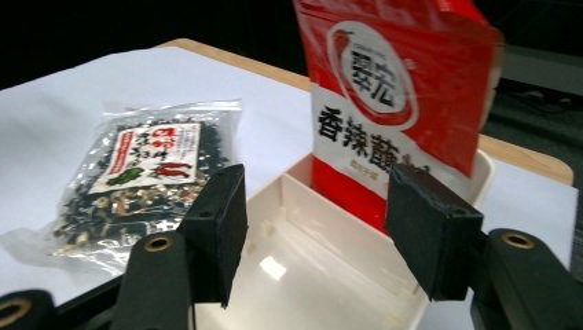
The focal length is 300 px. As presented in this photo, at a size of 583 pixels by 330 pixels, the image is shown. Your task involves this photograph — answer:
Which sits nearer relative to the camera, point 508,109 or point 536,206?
point 536,206

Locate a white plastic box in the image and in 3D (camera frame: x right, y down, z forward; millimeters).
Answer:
(310, 274), at (16, 90, 245)

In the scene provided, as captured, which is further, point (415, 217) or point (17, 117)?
point (17, 117)

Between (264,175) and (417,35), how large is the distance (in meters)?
0.231

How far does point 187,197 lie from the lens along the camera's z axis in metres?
0.284

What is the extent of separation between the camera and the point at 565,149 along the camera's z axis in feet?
4.573

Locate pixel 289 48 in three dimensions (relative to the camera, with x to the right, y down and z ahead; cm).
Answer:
(-1.0, -66.0, 169.4)

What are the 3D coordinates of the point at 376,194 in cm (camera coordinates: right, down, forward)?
(6.2, 2.2, 21.9)

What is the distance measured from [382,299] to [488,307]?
17.5 centimetres

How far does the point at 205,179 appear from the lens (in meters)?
0.304

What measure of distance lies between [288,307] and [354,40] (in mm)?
192

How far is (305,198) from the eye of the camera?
24.2 cm

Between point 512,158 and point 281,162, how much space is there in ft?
0.963

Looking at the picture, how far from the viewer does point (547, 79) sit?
4.351 feet

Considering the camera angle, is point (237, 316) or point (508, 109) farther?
point (508, 109)

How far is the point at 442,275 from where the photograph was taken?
2.85 inches

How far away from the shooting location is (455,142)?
0.148 metres

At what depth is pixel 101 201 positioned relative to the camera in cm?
27.7
